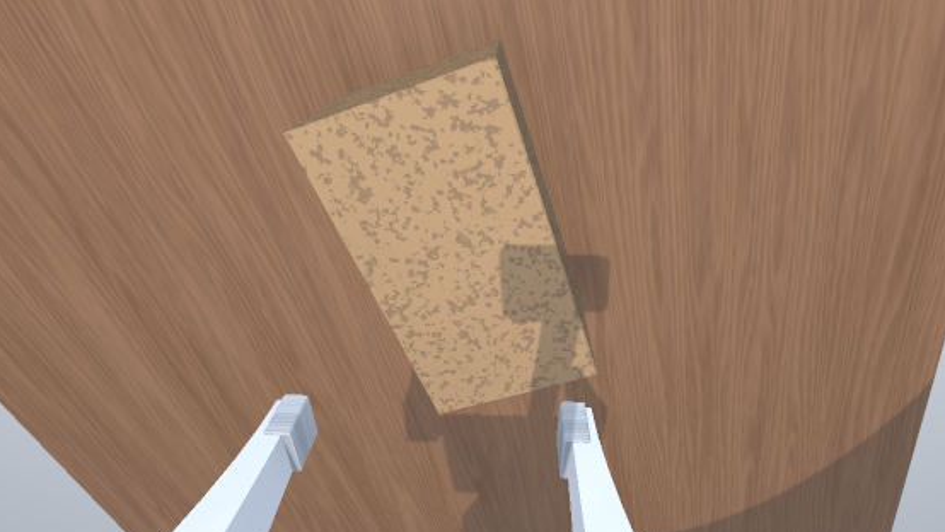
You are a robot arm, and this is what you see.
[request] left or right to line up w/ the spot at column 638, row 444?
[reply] right
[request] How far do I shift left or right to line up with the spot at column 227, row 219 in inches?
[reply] 5.0in left
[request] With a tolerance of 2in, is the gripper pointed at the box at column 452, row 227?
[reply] yes
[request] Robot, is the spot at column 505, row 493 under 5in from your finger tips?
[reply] no
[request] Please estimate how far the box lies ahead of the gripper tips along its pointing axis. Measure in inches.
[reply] about 2.3in
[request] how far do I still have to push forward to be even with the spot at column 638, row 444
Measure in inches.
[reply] about 4.8in
